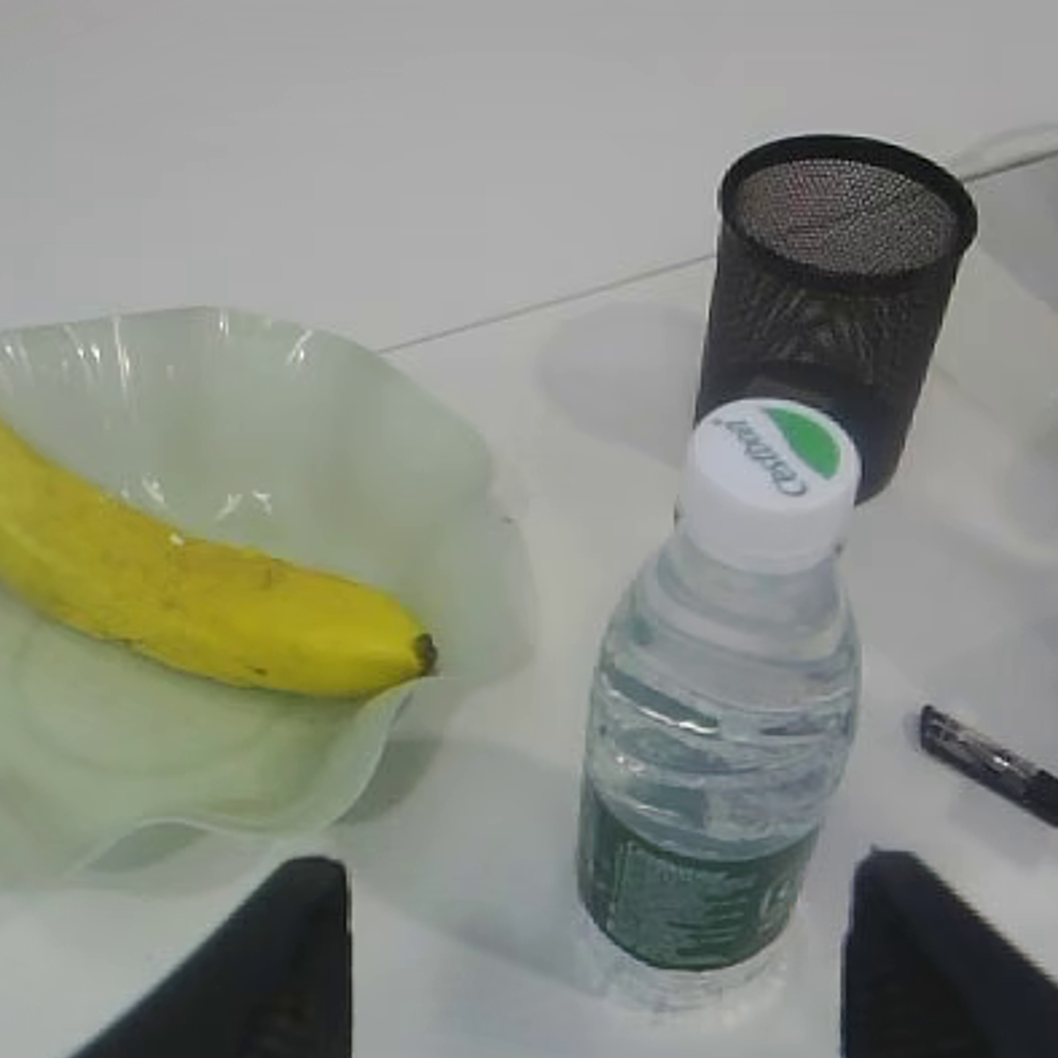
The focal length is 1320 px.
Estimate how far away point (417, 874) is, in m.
0.38
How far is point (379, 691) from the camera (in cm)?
38.0
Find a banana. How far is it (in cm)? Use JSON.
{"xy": [234, 616], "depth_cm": 38.5}
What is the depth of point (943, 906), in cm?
10.5
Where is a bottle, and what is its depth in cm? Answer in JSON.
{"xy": [723, 691], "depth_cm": 26.2}
